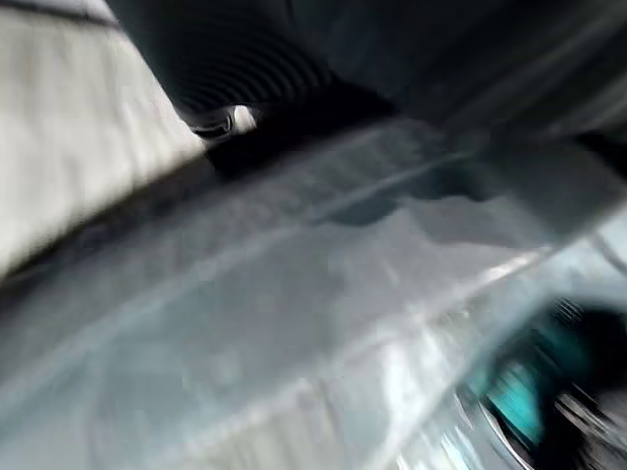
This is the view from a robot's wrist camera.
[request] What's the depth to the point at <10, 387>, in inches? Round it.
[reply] 5 in
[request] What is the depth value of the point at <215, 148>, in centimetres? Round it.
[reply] 13 cm
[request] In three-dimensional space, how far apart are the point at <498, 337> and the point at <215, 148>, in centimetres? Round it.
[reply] 17 cm
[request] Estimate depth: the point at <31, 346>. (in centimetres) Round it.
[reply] 13 cm
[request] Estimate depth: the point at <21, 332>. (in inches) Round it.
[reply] 5 in
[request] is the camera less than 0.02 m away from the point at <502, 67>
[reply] no
